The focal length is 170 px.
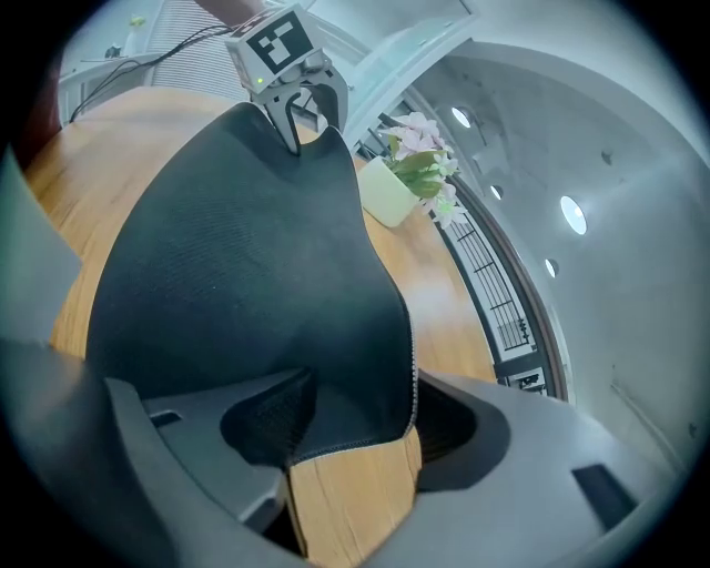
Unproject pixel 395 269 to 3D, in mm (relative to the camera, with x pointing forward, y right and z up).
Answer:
(256, 56, 27)

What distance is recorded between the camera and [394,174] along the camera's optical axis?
0.240 m

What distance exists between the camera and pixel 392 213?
280mm

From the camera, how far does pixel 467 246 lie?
508.5cm

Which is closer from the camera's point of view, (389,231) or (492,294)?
(389,231)

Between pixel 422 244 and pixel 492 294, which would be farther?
pixel 492 294

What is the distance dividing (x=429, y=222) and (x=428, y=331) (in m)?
0.505

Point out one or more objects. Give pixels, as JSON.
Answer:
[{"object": "mat", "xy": [244, 266]}]

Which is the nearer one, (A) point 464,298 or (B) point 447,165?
(B) point 447,165

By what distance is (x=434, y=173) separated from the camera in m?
0.204

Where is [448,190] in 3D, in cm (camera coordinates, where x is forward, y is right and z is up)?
(20.8, 13.0, 14.1)

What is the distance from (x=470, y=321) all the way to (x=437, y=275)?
0.176 meters

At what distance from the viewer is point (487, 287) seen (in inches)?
177.84

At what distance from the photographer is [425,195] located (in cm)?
22.1

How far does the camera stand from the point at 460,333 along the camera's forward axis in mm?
325

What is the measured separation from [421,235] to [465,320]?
25.0cm

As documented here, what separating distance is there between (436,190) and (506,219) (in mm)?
5778

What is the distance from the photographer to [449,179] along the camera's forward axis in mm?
740
